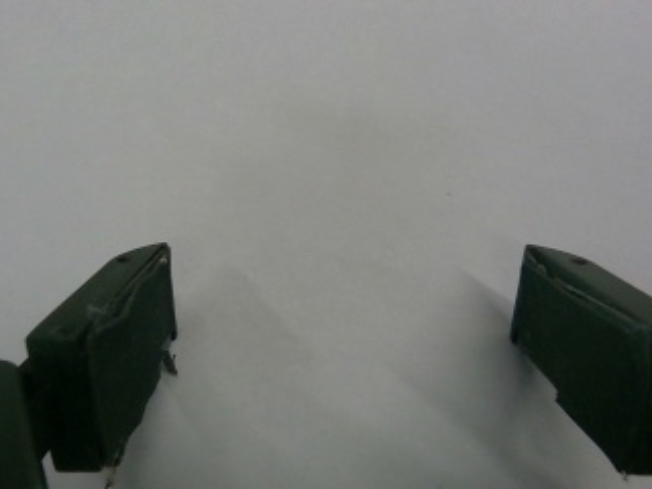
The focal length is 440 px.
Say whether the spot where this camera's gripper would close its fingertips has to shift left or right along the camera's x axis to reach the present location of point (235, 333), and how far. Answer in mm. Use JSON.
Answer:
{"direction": "left", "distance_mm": 25}

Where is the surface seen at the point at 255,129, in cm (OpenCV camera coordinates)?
(-2.1, -3.5, 13.3)

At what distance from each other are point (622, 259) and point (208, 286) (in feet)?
0.350

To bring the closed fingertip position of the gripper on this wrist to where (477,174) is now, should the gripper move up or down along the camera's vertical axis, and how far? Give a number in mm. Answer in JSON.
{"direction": "up", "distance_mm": 27}

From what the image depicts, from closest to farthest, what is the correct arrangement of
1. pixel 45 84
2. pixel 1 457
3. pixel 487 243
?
1. pixel 1 457
2. pixel 487 243
3. pixel 45 84

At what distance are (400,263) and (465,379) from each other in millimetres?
31

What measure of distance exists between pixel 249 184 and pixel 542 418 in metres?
0.092

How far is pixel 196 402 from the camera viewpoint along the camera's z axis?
0.313ft

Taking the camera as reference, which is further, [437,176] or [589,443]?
[437,176]

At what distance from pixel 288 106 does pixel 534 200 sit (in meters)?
0.078

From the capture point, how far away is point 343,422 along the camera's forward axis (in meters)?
0.095

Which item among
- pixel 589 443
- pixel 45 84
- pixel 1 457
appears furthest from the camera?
pixel 45 84

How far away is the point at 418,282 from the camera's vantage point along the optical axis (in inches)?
4.40

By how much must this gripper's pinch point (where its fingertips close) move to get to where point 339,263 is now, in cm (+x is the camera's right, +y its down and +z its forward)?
(-0.1, -0.2, 0.1)

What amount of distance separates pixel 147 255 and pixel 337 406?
51mm

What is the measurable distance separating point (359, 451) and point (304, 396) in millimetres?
16

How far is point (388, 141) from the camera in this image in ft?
0.438

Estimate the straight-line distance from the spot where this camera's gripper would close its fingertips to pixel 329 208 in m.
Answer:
0.018

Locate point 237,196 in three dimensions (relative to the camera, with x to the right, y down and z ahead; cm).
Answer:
(-2.5, -1.3, 12.2)

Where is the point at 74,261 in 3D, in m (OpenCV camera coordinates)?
(-0.064, 0.004, 0.110)

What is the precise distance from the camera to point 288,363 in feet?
0.330

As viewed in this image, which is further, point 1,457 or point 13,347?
point 13,347

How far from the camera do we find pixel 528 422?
97 mm

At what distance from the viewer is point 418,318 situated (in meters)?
0.107

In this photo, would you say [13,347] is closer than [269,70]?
Yes

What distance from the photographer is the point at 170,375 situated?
98mm

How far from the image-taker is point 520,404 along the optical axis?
0.099 meters
